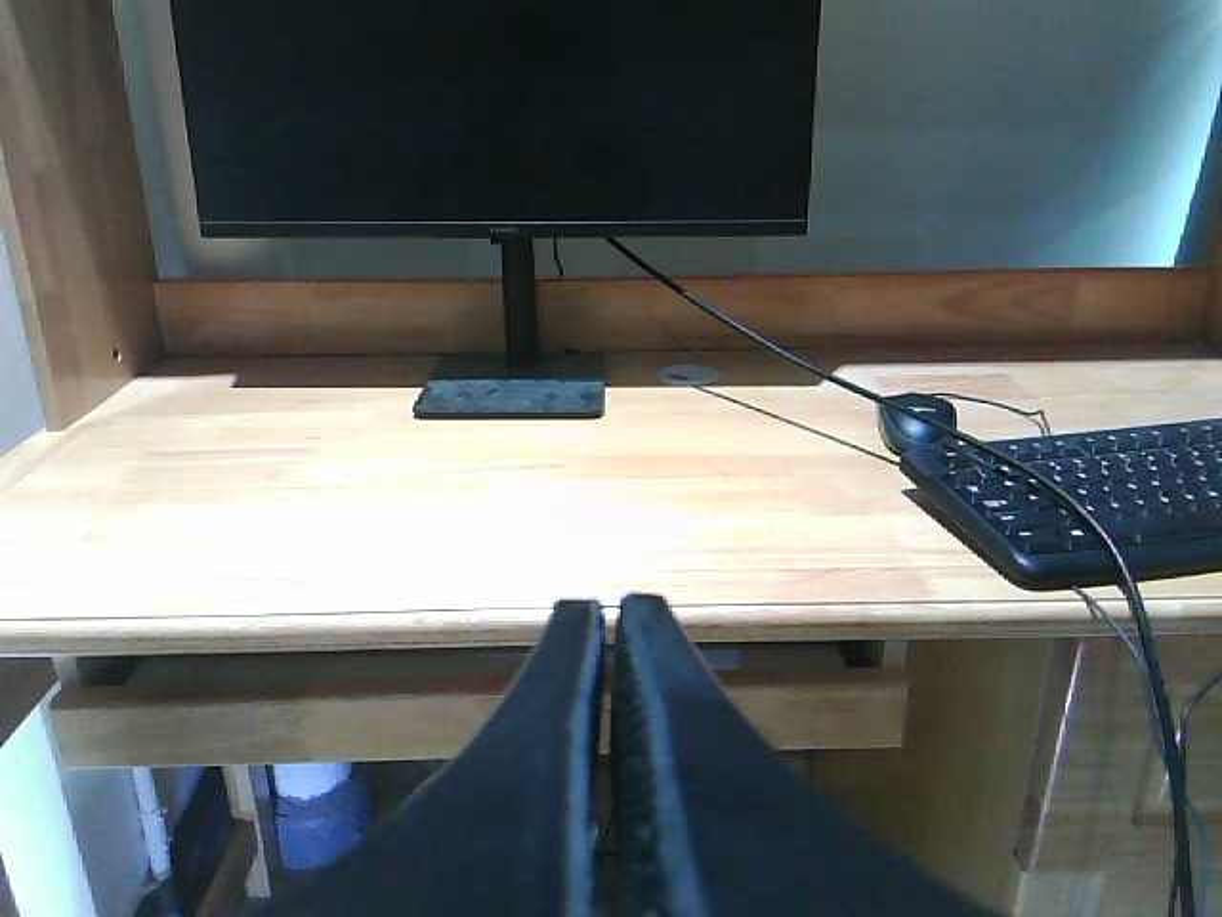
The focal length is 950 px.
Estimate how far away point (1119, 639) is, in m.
0.570
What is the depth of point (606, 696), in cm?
10.9
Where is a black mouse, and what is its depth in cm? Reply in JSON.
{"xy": [923, 417], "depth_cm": 73.6}
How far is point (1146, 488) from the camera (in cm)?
62.5
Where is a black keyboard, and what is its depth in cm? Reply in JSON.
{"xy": [1108, 497], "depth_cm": 61.4}
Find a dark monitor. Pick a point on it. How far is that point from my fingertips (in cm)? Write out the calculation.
Where the fingertips would meet: pixel (610, 661), depth ≈ 12.0 cm
Dark monitor: pixel (497, 115), depth ≈ 79.0 cm
Ahead = object depth - fingertip depth = 79.0 - 12.0 = 67.0 cm
Right of the fingertips ≈ -9.3 cm
Down from the fingertips ≈ -28.6 cm
Straight-line distance = √(ahead² + right² + down²) = √(67.0² + (-9.3)² + (-28.6)²) = 73.4 cm
